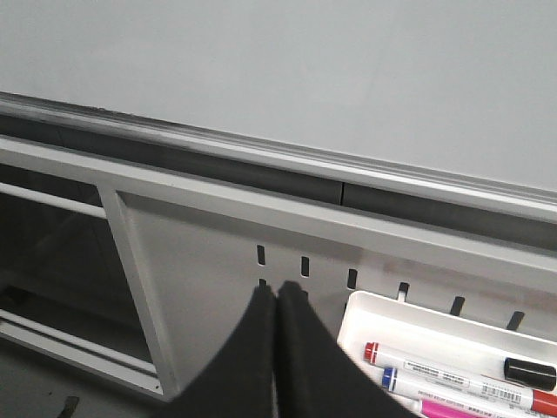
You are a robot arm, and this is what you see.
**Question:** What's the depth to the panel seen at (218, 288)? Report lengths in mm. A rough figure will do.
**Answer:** 424 mm

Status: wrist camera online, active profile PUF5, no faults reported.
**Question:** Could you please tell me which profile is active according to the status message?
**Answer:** PUF5

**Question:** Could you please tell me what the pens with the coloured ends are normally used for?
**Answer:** Writing or drawing

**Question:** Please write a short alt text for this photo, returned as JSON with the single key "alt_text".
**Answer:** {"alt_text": "Markers in a white tray beneath a pale grey surface, with a dark blurred shape in the foreground"}

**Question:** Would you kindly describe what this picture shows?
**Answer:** A pale grey surface with a metal-looking frame sits above a white tray holding several markers, while a dark, blurred shape rises from the bottom of the view.

